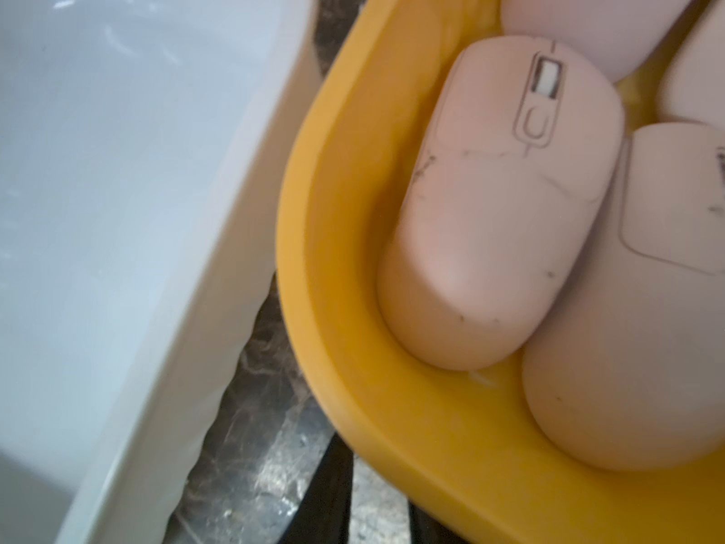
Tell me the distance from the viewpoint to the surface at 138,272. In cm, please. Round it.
13 cm
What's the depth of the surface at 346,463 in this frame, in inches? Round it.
3 in
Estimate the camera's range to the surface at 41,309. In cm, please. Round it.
14 cm
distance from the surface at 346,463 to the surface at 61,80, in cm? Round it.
19 cm
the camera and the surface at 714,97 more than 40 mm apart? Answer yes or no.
yes
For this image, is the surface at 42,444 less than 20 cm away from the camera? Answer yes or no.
yes
